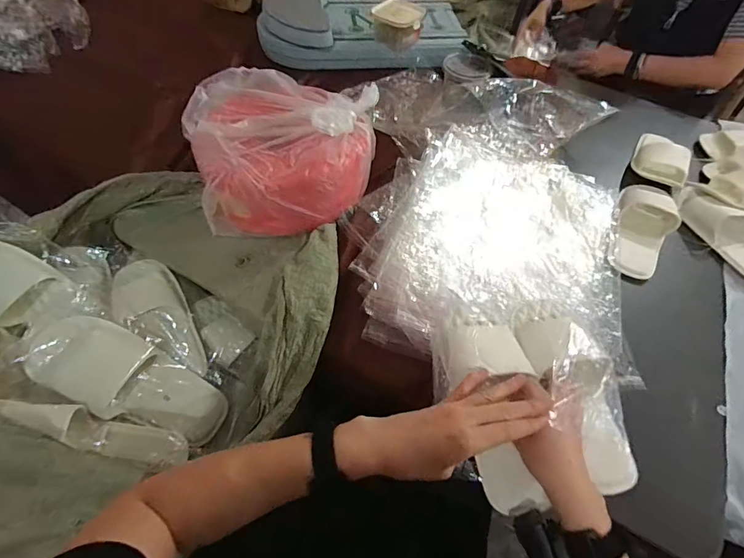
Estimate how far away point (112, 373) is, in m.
0.557
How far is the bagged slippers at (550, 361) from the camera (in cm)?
47.2
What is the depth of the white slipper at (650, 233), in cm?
76.9
